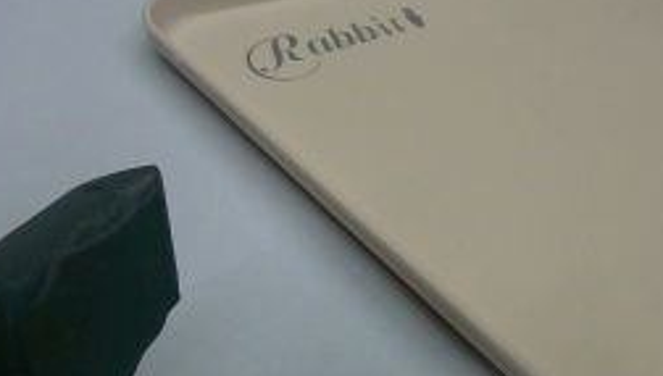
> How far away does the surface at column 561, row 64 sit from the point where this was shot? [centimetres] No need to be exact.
About 27 centimetres.
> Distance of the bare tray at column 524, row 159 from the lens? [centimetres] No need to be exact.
About 21 centimetres.
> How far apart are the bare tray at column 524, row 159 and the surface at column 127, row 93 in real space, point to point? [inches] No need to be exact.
About 6 inches.
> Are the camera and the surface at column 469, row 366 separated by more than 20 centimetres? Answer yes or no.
No.
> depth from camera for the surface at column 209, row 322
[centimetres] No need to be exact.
About 14 centimetres.
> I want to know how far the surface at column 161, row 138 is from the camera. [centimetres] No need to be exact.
About 20 centimetres.
